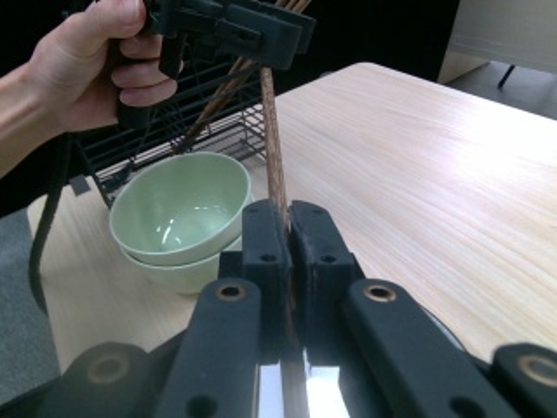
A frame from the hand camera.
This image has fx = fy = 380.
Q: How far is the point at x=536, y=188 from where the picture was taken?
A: It's about 39.9 cm away.
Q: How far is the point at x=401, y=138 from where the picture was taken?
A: It's about 49.4 cm away.
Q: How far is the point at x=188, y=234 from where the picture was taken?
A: It's about 36.2 cm away.
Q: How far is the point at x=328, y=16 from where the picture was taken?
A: It's about 147.9 cm away.
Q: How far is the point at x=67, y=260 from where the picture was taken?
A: It's about 38.6 cm away.
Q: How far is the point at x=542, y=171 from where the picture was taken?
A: It's about 41.9 cm away.
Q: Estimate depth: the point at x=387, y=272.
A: It's 33.7 cm away.
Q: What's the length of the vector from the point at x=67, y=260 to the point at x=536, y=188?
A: 49.0 cm or so.
